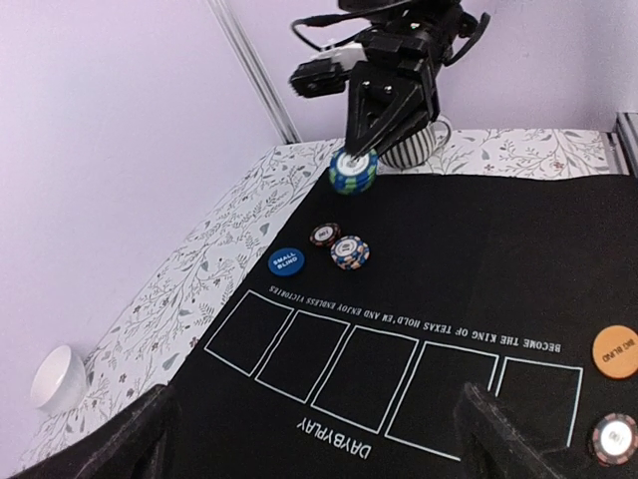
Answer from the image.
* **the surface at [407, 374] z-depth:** 10.9 inches.
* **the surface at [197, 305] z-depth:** 18.6 inches.
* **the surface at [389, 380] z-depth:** 11.0 inches.
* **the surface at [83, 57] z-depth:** 17.4 inches.
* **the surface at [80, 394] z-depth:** 15.7 inches.
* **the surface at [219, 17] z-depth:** 25.4 inches.
